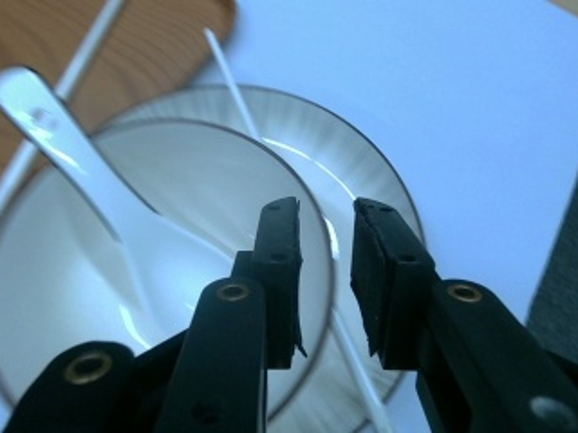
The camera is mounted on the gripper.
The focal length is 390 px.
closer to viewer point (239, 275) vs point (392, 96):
point (239, 275)
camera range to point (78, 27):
9.4 inches
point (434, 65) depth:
10.4 inches
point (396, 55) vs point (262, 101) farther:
point (396, 55)
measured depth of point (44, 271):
6.2 inches
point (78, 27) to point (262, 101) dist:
5.1 inches
